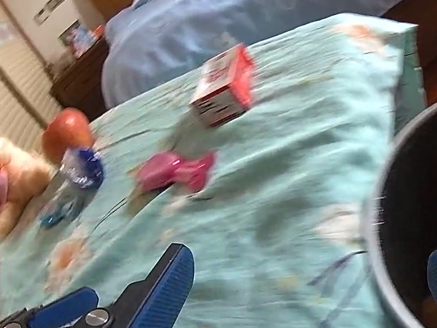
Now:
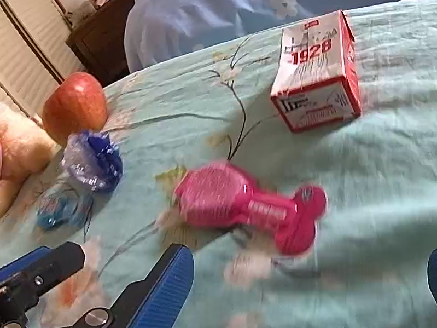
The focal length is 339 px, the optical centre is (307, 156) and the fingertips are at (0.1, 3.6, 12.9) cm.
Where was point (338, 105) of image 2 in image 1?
[233, 105]
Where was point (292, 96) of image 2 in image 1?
[202, 102]
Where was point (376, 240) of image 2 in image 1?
[239, 172]
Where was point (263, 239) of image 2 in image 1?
[183, 187]
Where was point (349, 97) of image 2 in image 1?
[235, 97]
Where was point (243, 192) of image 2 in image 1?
[174, 164]
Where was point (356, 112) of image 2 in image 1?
[244, 107]
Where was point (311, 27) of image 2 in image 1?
[221, 58]
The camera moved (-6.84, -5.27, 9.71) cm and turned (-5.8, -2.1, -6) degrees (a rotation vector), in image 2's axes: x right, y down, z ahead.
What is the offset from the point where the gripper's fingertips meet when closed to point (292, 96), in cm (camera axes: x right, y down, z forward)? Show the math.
In image 1: (202, 102)
Lens distortion: too large to triangulate
Depth by eye ≈ 19.2 cm
Right of the camera = (x − centre x) × depth / focal length = (292 − 307) × 19.2 / 339 = -0.8 cm
Down from the camera = (y − centre y) × depth / focal length = (96 − 156) × 19.2 / 339 = -3.4 cm
From the fingertips = (right, down, depth) − fingertips = (-0.8, -3.4, 19.2) − (0.1, 3.6, 12.9) = (-0.9, -7.0, 6.3) cm
Between the fingers? no
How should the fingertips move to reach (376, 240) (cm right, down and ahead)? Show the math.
In image 1: (239, 172)
Lens distortion: small
With the camera's turn undone = (239, 172) rotated by (5.8, 2.1, 6) degrees = (252, 131)
Parallax in x = 252 − 376 = -124 px
Pixels from centre = 252 − 307 = -55 px
Depth = (focal length × move right − pixels from centre × move ahead) / parallax = (339 × (-6.84) − (-55) × 9.71) / (-124) = (-2318.76 − (-534.05)) / (-124) = -1784.71 / (-124) = 14.4 cm
Right of the camera = (x − centre x) × depth / focal length = (376 − 307) × 14.4 / 339 = 2.9 cm
Down from the camera = (y − centre y) × depth / focal length = (240 − 156) × 14.4 / 339 = 3.6 cm
From the fingertips = (right, down, depth) − fingertips = (2.9, 3.6, 14.4) − (0.1, 3.6, 12.9) = (2.8, 0.0, 1.5) cm
Between the fingers? maybe
